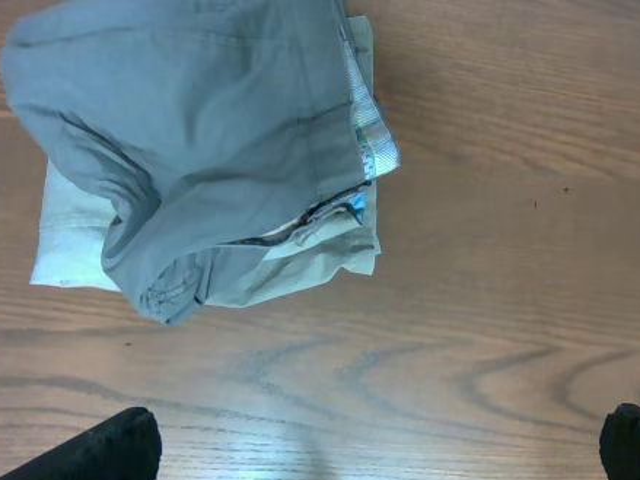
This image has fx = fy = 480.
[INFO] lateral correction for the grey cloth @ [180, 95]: Left
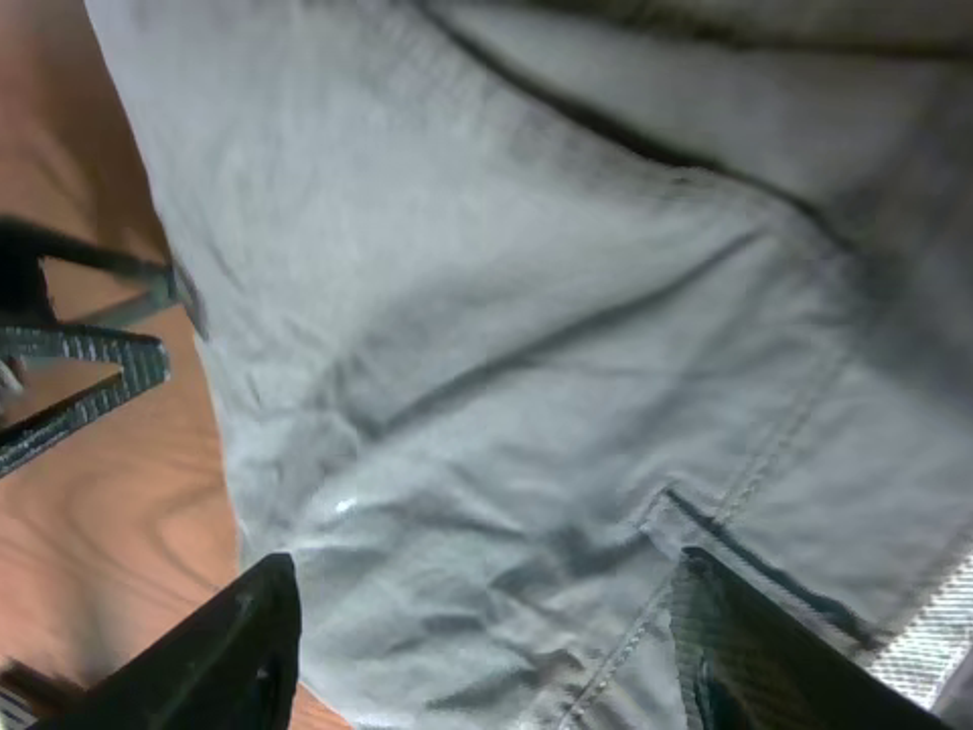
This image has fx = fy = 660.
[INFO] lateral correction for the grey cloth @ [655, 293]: Right
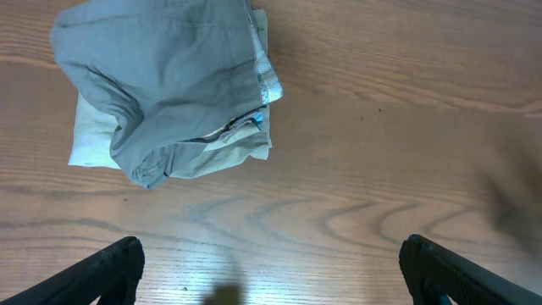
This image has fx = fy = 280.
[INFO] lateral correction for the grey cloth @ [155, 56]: Left
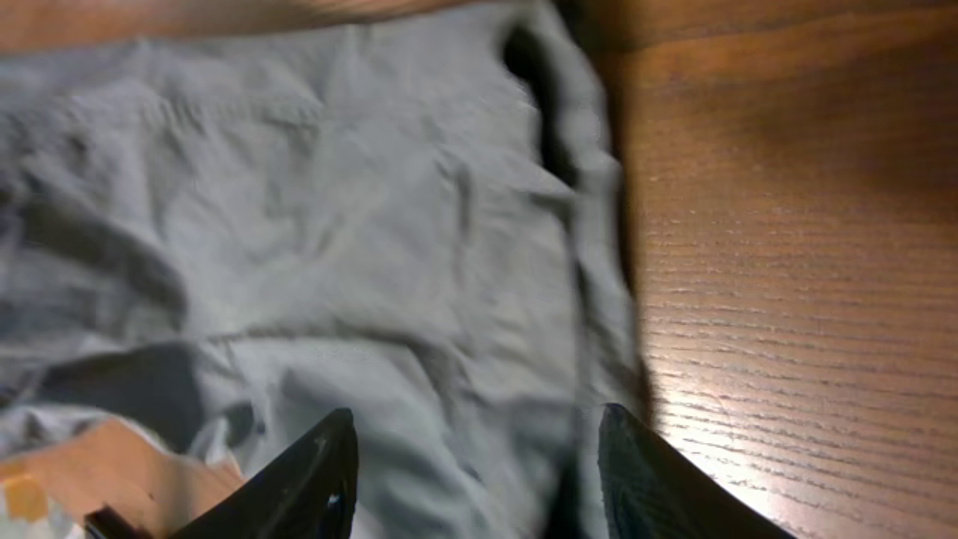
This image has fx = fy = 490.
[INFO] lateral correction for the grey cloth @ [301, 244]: Left
